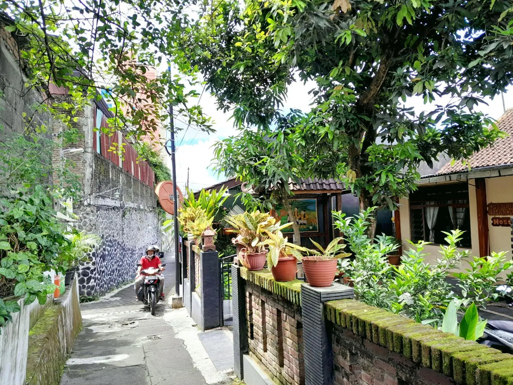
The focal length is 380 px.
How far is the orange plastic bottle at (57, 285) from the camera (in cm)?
650.0
